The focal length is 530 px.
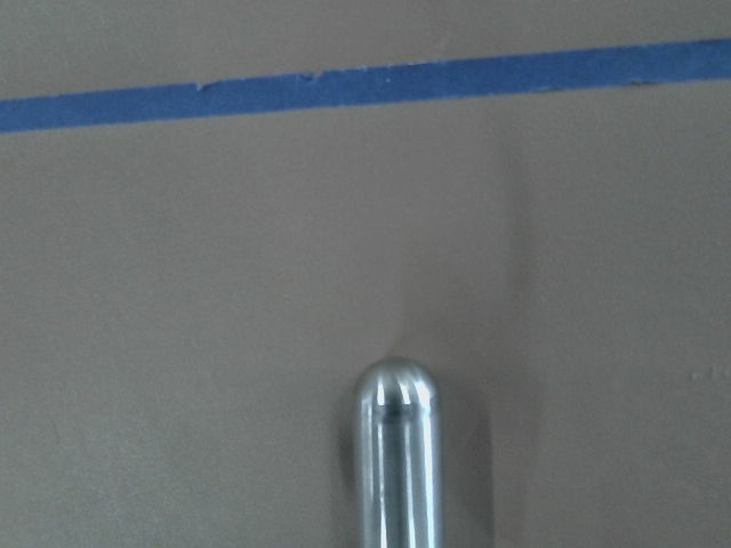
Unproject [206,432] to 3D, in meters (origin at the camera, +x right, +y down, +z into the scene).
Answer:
(-0.052, 0.050, 0.171)

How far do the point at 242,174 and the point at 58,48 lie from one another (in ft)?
0.22

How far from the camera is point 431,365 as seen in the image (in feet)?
0.52

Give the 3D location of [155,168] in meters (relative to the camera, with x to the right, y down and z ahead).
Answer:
(-0.064, -0.033, 0.161)

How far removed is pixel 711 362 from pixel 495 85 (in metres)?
0.10

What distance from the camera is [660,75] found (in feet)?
0.45

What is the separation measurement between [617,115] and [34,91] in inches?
6.72

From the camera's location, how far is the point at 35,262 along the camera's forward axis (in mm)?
171

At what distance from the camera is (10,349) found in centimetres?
17.8

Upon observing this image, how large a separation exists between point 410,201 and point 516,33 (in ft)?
0.17

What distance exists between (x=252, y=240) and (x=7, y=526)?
141 millimetres

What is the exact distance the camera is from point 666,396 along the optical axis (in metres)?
0.15

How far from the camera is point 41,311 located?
17.4cm

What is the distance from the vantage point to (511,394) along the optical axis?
0.509 ft

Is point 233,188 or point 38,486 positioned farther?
point 38,486

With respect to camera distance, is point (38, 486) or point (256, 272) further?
point (38, 486)

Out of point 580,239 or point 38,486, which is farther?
point 38,486

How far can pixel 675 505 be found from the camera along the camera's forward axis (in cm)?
15.3

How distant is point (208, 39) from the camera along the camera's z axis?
15.3 centimetres

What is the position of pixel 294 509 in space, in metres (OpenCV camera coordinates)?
(-0.023, 0.075, 0.171)

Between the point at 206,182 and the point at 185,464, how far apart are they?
0.09 meters
